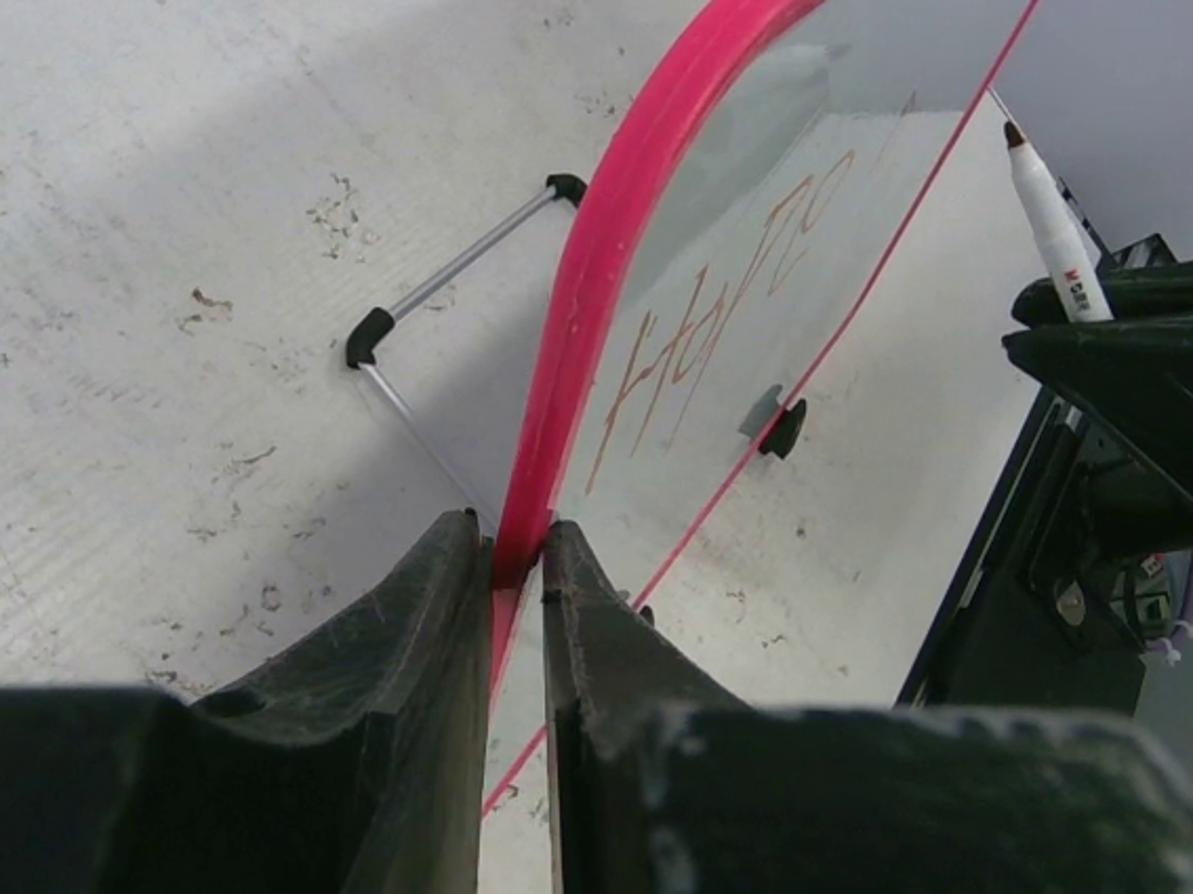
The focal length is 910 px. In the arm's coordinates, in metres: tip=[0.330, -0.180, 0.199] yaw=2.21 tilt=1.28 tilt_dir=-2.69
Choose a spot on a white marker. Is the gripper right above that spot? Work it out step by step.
White marker: pixel (1048, 215)
Spot straight below the gripper: (233, 644)
Error right in the image ≈ 0.148 m
Error up in the image ≈ 0.102 m
Image right, in the arm's axes = (cos(yaw), sin(yaw)) = (cos(2.21), sin(2.21)) = (-0.597, 0.803)
Image up, in the arm's axes = (-sin(yaw), cos(yaw)) = (-0.803, -0.597)
Move = error right × image right + error up × image up = 0.148 × (-0.597, 0.803) + 0.102 × (-0.803, -0.597) = (-0.170, 0.058) m
New position = tip + move = (0.330, -0.180) + (-0.170, 0.058) = (0.160, -0.122) m
Length of the move = √((-0.170)² + 0.058²) = 0.180 m
Lined up (within 0.02 m)? 0.180 ≥ 0.02, so no
